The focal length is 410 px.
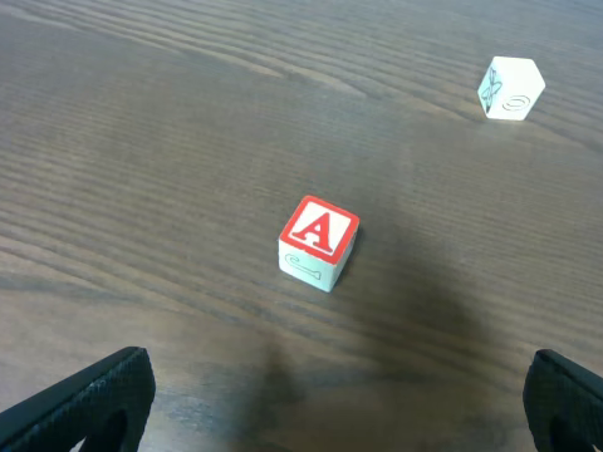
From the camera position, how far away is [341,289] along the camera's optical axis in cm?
20.8

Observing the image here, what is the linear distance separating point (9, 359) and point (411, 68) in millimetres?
302

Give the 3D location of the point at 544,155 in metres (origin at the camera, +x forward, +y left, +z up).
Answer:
(0.264, -0.166, 0.049)

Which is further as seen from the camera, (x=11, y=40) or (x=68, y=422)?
(x=11, y=40)

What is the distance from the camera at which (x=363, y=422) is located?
0.17 meters

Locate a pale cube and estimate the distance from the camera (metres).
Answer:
[510, 88], 0.260 metres

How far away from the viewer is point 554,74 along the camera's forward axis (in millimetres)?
313

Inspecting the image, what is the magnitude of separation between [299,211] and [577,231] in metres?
0.17

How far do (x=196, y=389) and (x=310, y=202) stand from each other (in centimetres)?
9.8

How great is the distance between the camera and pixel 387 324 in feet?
0.65

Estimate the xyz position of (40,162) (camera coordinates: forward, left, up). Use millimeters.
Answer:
(244, 148, 36)

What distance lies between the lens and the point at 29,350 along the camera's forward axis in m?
0.19

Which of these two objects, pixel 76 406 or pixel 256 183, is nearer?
pixel 76 406

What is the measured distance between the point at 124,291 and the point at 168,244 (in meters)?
0.03

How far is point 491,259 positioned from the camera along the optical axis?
0.22 m

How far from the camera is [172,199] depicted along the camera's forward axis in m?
0.23

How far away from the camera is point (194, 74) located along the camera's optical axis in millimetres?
291
